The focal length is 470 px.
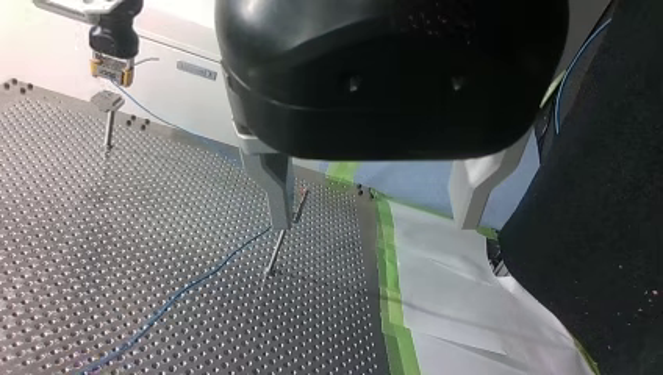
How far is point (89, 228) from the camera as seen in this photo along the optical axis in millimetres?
714

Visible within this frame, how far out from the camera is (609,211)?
0.903m

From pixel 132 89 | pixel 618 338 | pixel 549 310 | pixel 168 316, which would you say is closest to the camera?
pixel 168 316

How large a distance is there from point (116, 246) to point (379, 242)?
0.489 m

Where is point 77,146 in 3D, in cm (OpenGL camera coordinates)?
(-47.6, 10.4, -87.7)

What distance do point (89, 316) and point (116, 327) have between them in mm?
35

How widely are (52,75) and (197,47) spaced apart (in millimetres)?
445

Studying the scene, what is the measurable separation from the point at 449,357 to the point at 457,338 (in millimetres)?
56

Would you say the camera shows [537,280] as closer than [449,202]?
Yes

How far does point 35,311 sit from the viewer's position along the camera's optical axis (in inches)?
22.39

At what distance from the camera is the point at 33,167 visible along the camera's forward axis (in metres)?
0.784

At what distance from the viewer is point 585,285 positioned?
92.8 centimetres

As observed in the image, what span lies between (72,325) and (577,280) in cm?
87.7

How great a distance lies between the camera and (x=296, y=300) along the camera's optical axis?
74.1cm

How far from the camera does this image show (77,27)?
4.480ft

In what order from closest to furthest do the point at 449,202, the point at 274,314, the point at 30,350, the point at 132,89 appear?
the point at 30,350 → the point at 274,314 → the point at 449,202 → the point at 132,89

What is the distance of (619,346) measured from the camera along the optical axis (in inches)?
33.25

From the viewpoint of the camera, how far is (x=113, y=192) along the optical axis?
80.2 centimetres

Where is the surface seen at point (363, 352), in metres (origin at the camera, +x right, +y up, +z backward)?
(0.039, -0.221, -0.700)

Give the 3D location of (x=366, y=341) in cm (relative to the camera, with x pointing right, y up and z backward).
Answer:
(4.5, -21.1, -72.3)

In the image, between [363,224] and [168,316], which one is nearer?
[168,316]

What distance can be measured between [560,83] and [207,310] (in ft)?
4.111
